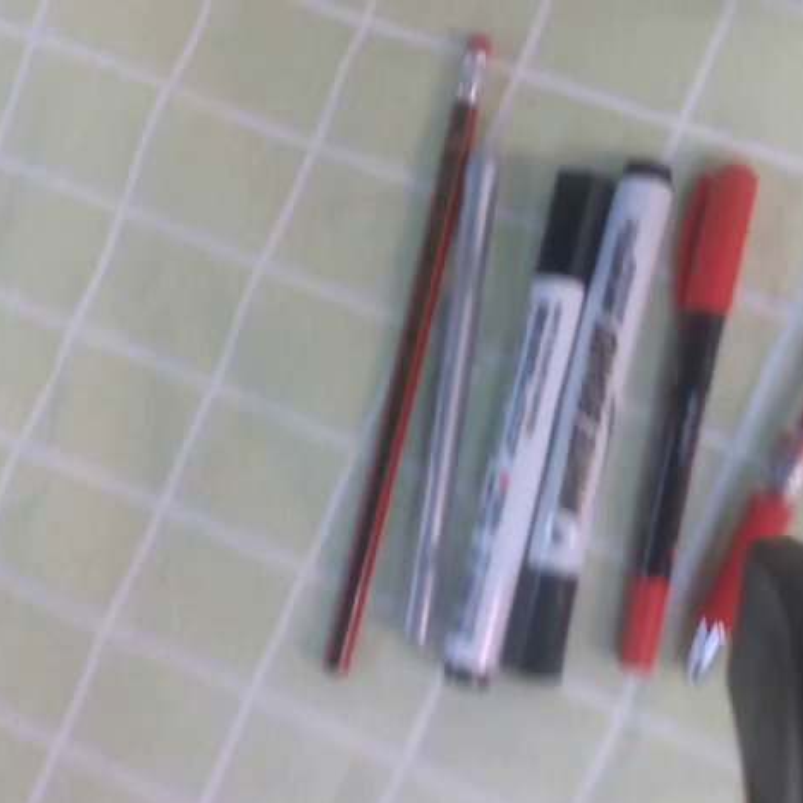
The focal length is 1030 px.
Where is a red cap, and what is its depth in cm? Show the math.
Location: (711, 249)
Edges: (698, 311), (729, 165)
Span in the image = √((729 − 698)² + (311 − 165)²) = 149 px
Physical span ≈ 3.9 cm
Depth = focal length × physical span / span in the image = 1030 × 3.9 / 149 = 27.0 cm
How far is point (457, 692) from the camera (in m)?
0.286
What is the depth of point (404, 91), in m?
0.299
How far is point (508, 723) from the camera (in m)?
0.283
